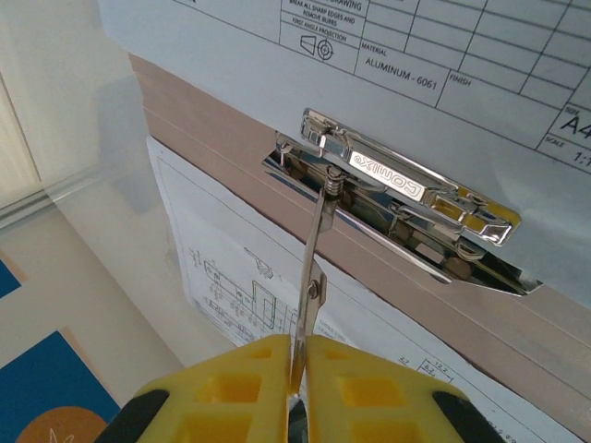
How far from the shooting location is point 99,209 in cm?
45.0

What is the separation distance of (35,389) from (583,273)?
82.2cm

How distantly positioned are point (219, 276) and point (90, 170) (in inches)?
8.20

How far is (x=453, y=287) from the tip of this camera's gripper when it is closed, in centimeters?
5.9

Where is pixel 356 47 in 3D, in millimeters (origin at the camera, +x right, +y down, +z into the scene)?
(17, -47, 98)

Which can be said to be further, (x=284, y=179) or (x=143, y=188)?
(x=143, y=188)

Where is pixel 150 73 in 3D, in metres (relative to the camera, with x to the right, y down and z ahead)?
(-0.072, -0.074, 0.181)

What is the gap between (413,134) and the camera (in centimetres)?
10.1

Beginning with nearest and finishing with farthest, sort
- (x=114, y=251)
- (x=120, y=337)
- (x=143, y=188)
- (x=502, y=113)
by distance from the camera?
(x=502, y=113) < (x=143, y=188) < (x=114, y=251) < (x=120, y=337)

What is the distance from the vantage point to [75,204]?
0.56 m

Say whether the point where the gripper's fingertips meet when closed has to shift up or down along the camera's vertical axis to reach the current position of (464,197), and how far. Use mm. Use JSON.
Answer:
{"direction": "up", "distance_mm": 40}

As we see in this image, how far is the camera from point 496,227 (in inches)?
3.85

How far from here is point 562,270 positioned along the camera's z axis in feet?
0.30

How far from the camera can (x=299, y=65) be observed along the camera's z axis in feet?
0.38

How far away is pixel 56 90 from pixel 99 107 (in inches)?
3.28

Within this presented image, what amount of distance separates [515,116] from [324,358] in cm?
6.8

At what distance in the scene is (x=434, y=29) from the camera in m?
0.08

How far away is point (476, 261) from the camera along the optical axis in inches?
4.27

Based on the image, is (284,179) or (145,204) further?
(145,204)

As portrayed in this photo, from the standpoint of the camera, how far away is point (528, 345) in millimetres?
112

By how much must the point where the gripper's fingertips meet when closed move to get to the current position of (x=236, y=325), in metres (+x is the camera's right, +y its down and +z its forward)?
(-0.051, 0.056, 0.220)

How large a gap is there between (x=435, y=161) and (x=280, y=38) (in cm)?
6.1

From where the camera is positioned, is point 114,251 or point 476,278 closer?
point 476,278

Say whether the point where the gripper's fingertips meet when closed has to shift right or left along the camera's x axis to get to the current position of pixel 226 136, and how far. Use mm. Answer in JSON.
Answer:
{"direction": "left", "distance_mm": 32}

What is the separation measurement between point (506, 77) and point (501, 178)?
0.02 metres

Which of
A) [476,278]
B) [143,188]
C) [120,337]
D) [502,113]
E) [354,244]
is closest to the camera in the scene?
[502,113]

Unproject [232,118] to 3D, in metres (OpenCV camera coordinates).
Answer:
(-0.026, -0.044, 0.153)
